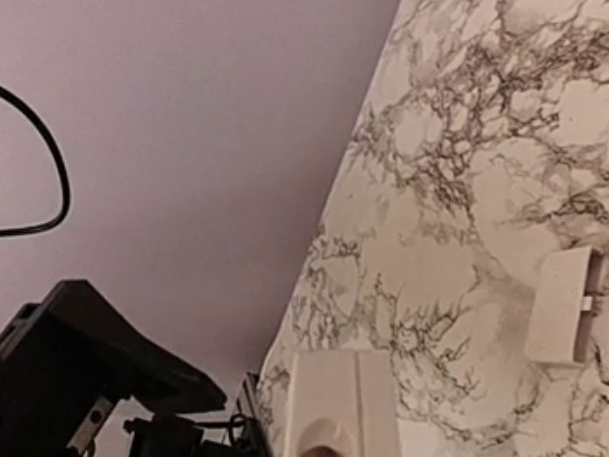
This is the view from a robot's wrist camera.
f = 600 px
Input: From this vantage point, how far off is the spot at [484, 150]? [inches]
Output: 15.7 inches
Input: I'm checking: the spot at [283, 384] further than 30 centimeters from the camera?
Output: Yep
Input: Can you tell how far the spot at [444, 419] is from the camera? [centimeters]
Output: 33.2 centimeters
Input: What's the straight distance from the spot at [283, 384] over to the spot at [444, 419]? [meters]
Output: 0.346 meters
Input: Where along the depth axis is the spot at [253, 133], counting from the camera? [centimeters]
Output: 77.0 centimeters
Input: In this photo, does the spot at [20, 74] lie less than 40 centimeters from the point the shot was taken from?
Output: Nope
